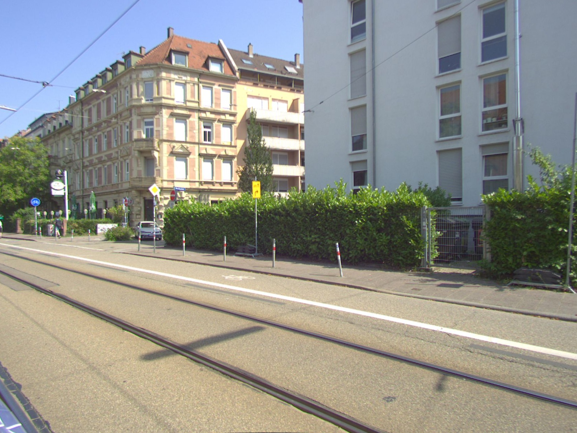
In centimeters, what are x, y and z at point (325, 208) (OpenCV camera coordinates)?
(124, -26, 1230)

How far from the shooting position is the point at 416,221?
10354 mm

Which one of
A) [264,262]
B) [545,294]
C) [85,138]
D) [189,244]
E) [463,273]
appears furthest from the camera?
[85,138]

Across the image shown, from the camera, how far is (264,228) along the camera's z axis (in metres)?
14.1

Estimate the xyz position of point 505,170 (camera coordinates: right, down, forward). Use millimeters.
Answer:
(8358, -1733, 14336)

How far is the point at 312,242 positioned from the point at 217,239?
5330 millimetres

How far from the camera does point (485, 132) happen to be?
14.6 m

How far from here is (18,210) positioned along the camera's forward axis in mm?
43363

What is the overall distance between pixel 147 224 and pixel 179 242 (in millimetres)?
12884

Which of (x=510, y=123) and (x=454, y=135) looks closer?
(x=510, y=123)

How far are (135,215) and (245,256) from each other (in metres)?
23.4

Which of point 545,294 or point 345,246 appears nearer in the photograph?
point 545,294

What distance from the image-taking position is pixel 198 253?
16952 mm

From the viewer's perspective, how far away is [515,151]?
44.3 feet

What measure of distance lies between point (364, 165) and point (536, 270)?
34.4 feet

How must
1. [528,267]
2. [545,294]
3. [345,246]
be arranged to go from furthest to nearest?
1. [345,246]
2. [528,267]
3. [545,294]

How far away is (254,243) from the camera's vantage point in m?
14.3

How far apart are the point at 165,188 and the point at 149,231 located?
6832mm

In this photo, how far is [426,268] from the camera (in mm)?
10190

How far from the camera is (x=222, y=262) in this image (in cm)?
1327

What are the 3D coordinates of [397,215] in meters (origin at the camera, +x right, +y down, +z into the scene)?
(3.19, -0.03, 10.77)

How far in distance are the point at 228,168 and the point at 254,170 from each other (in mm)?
2724

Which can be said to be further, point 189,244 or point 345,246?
point 189,244
